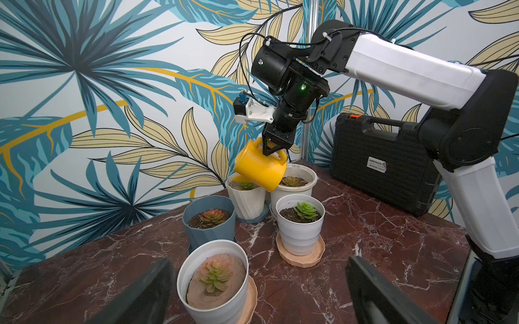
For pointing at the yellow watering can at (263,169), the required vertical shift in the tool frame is down.
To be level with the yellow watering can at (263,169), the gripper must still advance 0.342 meters.
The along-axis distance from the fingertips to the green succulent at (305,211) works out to 0.320 meters.
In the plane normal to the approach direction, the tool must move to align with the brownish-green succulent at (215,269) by 0.083 meters left and 0.238 meters down.
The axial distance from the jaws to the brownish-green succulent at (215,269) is 0.158 meters.
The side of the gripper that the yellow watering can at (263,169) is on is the right.
